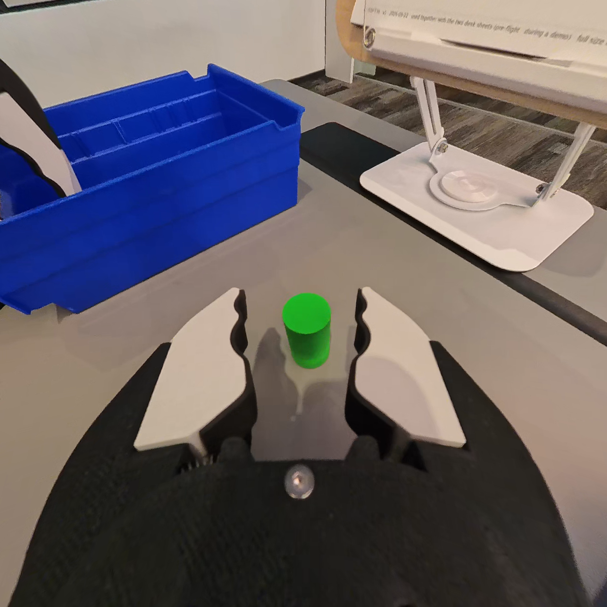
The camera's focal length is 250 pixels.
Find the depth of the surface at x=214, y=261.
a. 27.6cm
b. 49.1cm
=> a. 27.6cm
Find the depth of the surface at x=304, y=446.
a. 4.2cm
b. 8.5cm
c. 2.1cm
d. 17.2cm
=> d. 17.2cm
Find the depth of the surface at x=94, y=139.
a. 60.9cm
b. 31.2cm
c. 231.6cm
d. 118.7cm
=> b. 31.2cm
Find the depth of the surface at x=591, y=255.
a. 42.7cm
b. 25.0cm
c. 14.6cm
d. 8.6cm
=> b. 25.0cm
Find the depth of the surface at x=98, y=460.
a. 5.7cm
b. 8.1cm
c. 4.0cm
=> a. 5.7cm
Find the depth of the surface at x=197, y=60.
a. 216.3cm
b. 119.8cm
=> a. 216.3cm
